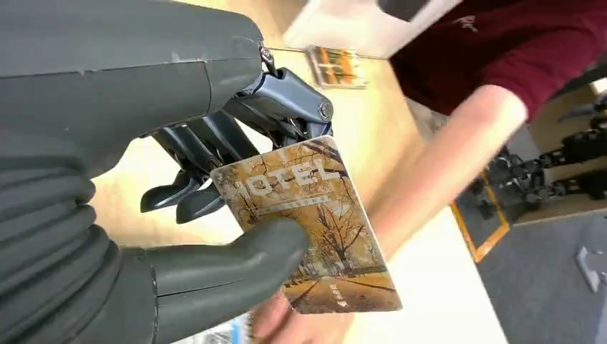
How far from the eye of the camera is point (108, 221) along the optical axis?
183mm
